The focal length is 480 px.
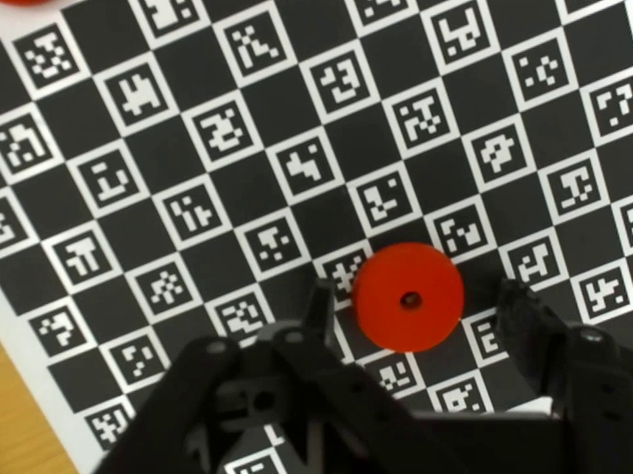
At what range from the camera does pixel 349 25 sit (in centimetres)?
14.7

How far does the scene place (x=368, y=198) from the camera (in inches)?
6.24

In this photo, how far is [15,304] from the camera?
165 millimetres

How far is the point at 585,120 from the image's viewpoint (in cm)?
15.4

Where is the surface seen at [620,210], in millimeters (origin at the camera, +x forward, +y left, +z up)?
(160, -102, 9)

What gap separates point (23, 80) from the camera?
0.150m

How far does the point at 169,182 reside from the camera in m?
0.157

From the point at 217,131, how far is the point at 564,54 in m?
0.111

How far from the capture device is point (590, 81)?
0.151m

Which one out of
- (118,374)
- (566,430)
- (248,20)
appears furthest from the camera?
(118,374)

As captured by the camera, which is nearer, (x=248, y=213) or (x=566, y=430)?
(x=566, y=430)

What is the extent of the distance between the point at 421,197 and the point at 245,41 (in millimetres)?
73

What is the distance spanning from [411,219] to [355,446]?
9.0 cm

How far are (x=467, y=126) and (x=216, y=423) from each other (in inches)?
4.53

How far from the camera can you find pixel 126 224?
0.160 meters

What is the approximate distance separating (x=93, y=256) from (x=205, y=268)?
0.037 m

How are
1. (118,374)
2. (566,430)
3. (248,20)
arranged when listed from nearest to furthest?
(566,430), (248,20), (118,374)

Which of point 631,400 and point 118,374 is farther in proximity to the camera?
point 118,374

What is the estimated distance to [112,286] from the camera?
0.164 m

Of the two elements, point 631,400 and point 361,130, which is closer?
point 631,400

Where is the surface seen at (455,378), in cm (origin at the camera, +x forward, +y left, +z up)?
(17.3, -5.0, -5.1)

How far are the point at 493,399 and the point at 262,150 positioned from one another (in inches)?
4.76

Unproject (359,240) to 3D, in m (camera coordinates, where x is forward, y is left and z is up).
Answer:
(0.162, -0.014, -0.001)
